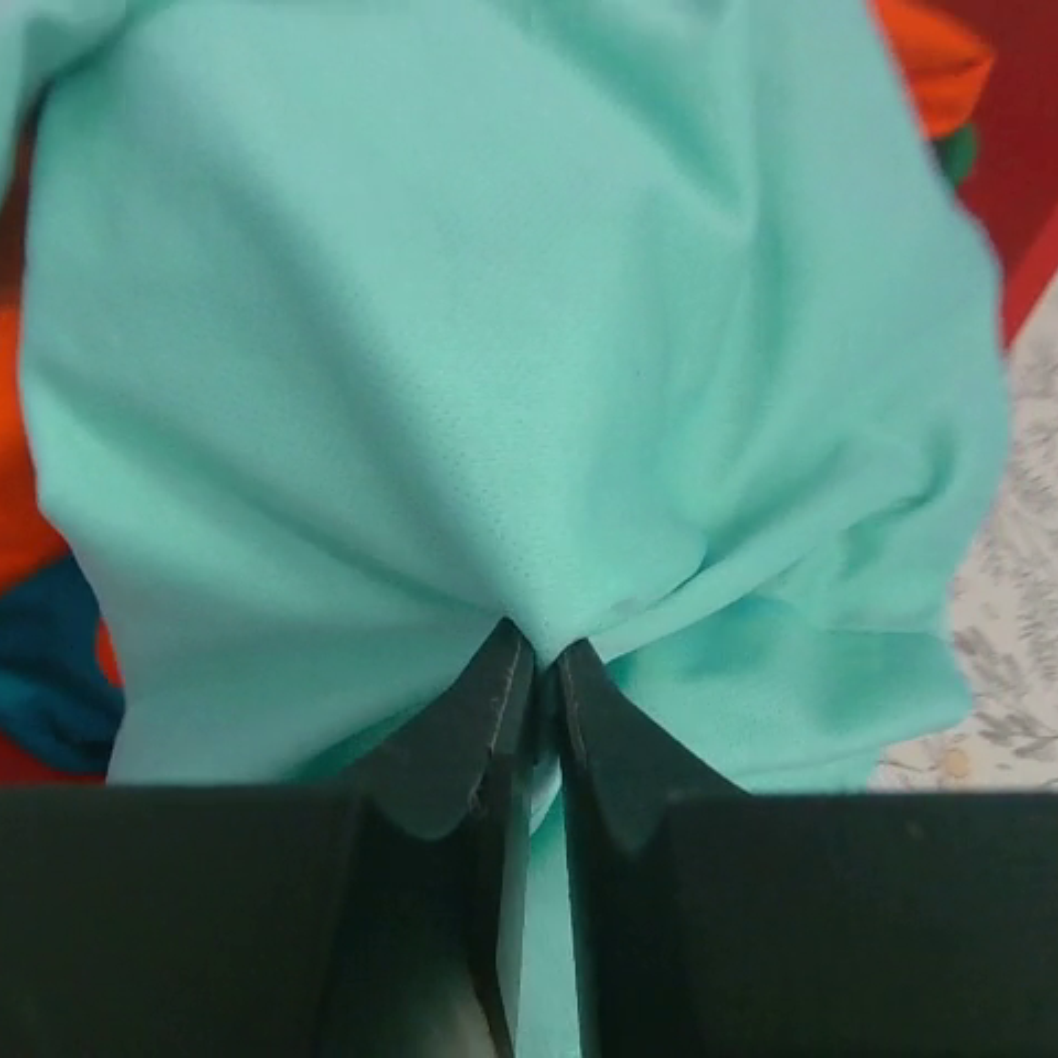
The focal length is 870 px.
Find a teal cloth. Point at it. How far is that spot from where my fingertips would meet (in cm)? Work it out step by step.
Where the fingertips would meet: at (541, 642), depth ≈ 14.9 cm
Teal cloth: at (446, 318), depth ≈ 14.8 cm
Forward = object depth - fingertip depth = 14.8 - 14.9 = -0.1 cm
Right of the fingertips ≈ -1.6 cm
Down from the fingertips ≈ -5.5 cm
Distance = sqrt(forward^2 + right^2 + down^2) = sqrt((-0.1)^2 + (-1.6)^2 + (-5.5)^2) = 5.7 cm
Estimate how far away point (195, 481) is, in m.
0.158
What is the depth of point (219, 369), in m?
0.153
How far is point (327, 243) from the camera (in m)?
0.148
